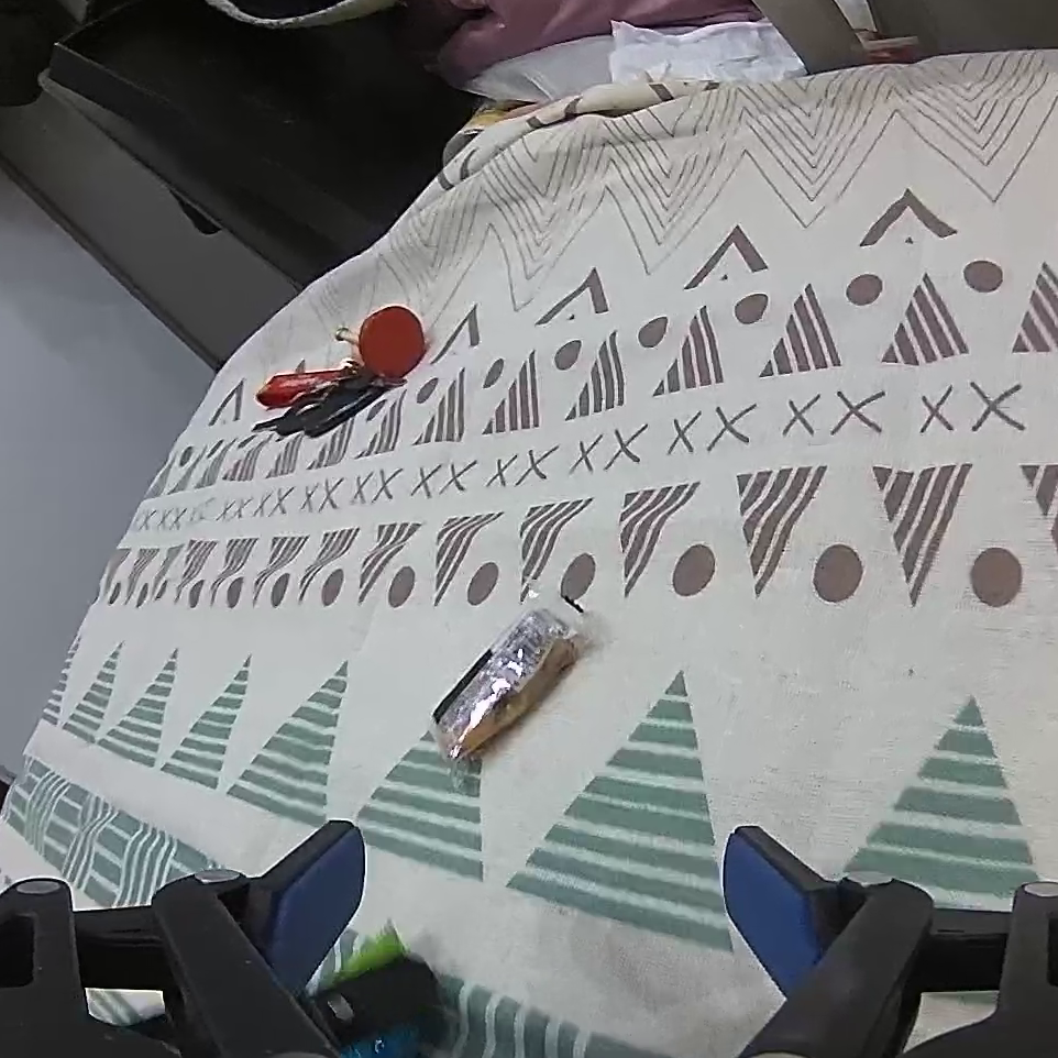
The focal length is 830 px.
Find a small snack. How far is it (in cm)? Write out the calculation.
Pixel: (514, 675)
Endpoints: (481, 657), (535, 704)
Size in the image = √((535 − 481)² + (704 − 657)²) = 72 px
Real size ≈ 2.2 cm
Depth = focal length × real size / size in the image = 830 × 2.2 / 72 = 25.4 cm
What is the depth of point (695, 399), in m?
0.292
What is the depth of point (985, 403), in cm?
21.6
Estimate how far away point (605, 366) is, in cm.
33.8
